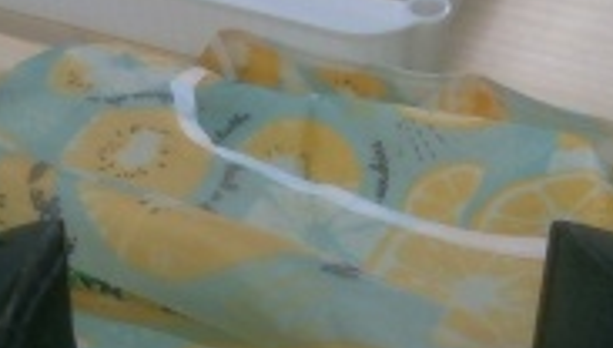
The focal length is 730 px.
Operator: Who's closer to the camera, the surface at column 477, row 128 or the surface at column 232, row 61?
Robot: surface at column 477, row 128
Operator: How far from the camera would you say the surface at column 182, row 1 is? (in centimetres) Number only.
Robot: 30.2
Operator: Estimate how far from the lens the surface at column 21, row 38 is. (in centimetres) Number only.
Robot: 34.5
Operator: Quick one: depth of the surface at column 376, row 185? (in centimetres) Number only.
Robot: 24.1
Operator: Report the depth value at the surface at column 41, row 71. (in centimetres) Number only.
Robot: 26.8
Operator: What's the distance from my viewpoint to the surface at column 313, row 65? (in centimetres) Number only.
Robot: 28.9
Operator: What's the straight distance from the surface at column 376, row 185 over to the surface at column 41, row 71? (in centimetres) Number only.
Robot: 13.2
